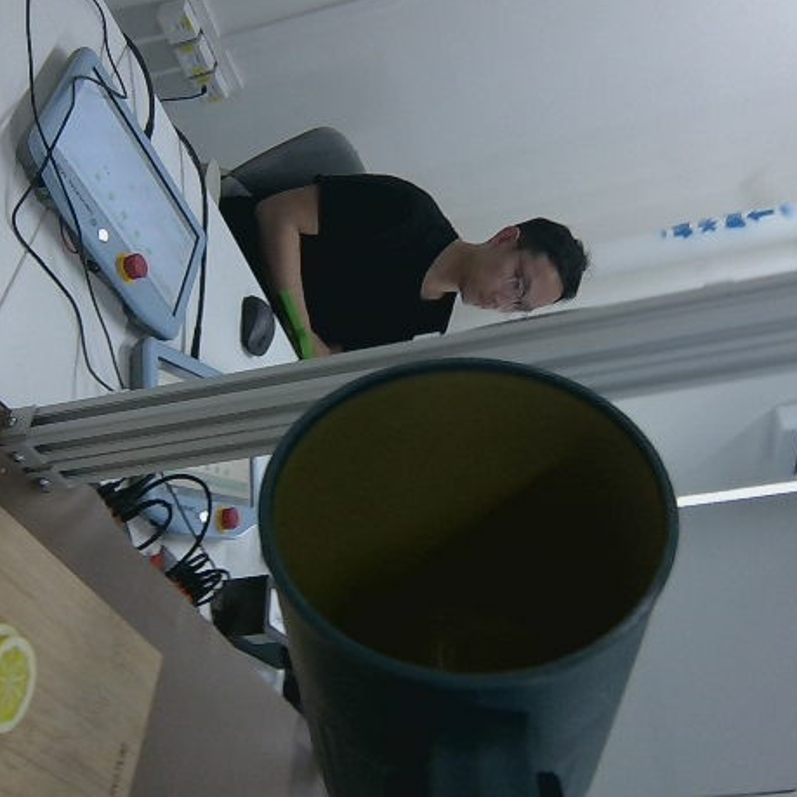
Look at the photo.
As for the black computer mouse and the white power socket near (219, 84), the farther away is the white power socket.
